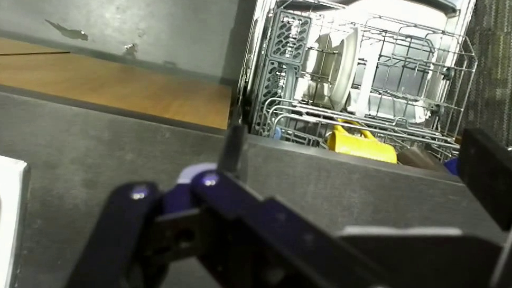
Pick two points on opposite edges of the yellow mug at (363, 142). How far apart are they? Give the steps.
Physical size ≈ 10.2 cm
Edge pixels: (328, 136), (394, 149)
Size in the image = √((394 − 328)² + (149 − 136)²) = 67 px
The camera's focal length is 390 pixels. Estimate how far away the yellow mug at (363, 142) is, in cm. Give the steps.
Depth = focal length × physical size / size in the image = 390 × 10.2 / 67 = 59.4 cm
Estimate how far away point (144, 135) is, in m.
0.38
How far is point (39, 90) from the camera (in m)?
0.54
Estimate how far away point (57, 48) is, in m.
1.16
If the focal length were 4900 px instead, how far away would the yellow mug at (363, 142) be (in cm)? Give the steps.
Depth = focal length × physical size / size in the image = 4900 × 10.2 / 67 = 746.0 cm
